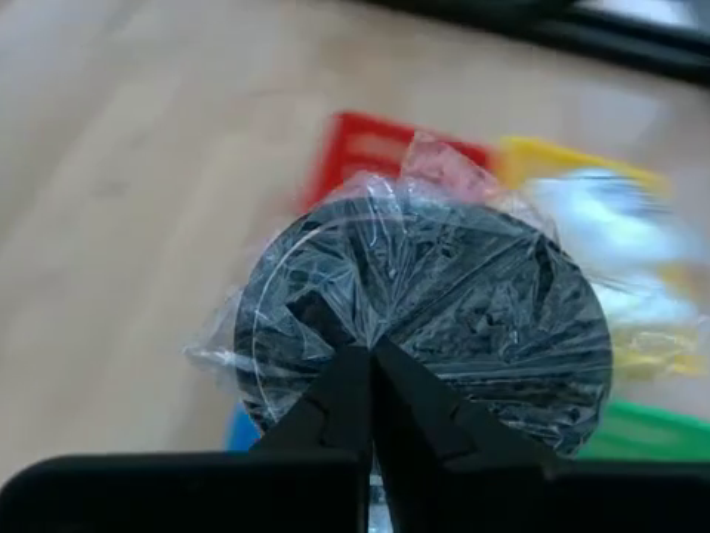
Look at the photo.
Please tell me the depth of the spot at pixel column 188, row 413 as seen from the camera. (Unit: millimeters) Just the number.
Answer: 256
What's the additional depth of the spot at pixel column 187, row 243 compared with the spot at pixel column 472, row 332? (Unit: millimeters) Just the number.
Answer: 196
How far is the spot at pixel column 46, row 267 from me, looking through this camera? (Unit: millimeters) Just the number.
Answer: 286
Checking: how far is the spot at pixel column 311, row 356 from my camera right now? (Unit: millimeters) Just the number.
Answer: 114
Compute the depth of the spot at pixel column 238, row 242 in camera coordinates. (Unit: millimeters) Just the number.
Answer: 324
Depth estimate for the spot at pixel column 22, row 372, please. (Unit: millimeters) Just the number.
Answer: 250
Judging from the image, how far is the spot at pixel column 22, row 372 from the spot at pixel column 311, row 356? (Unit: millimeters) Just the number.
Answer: 223
